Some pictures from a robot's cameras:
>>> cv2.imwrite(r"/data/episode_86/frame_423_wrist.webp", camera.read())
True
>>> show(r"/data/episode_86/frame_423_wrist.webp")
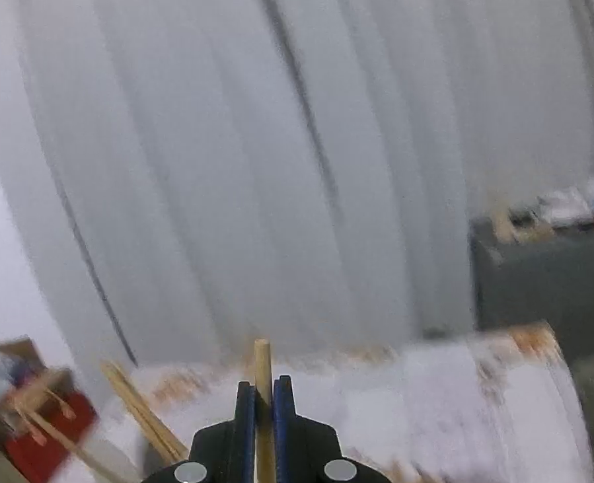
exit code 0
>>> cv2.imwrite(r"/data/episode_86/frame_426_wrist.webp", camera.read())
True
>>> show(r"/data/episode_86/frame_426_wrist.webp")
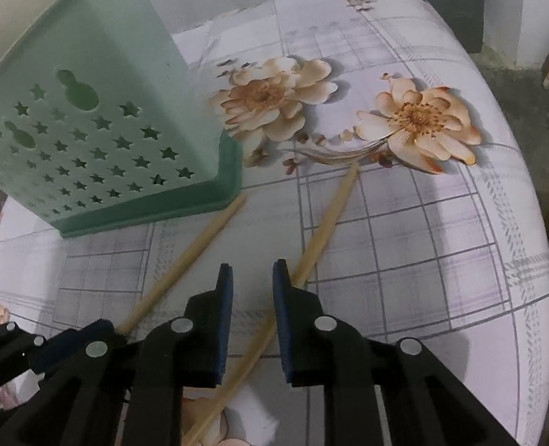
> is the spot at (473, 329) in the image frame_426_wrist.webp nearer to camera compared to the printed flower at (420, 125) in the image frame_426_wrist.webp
yes
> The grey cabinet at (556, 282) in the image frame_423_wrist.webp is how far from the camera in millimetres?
927 mm
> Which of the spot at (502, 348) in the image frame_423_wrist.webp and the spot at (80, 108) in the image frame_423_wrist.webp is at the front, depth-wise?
the spot at (502, 348) in the image frame_423_wrist.webp
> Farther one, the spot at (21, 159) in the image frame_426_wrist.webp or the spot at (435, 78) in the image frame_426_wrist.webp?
the spot at (435, 78) in the image frame_426_wrist.webp
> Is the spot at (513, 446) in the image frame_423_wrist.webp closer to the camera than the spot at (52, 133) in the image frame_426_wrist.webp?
no
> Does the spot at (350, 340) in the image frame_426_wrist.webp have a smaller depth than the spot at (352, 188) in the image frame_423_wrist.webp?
yes
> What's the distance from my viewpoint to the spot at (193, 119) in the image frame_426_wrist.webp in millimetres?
130 mm
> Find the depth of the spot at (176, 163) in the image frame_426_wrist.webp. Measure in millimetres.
134 mm
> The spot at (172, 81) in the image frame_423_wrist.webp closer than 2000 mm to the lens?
yes
